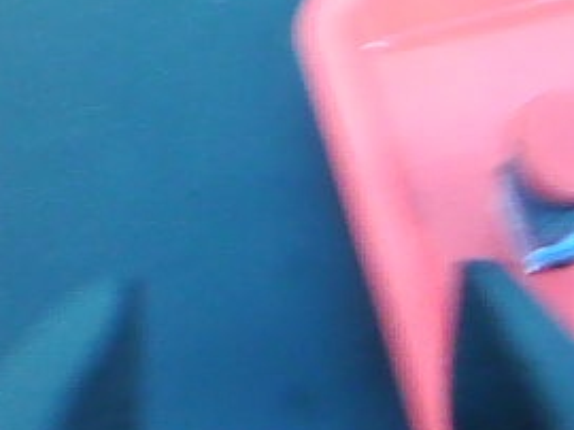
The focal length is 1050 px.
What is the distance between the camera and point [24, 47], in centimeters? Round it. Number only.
48
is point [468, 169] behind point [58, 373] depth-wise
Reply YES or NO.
YES.
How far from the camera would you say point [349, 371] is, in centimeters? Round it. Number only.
39
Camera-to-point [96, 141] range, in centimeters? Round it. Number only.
45
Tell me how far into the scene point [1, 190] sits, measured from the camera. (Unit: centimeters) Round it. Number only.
44
